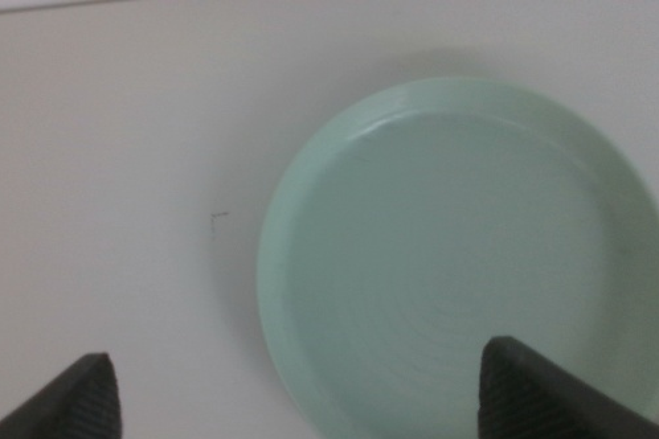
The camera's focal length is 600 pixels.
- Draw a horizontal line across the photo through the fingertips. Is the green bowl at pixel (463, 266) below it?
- no
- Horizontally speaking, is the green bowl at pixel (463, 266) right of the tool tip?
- yes
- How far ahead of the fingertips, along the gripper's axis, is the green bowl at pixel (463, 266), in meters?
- about 0.170 m
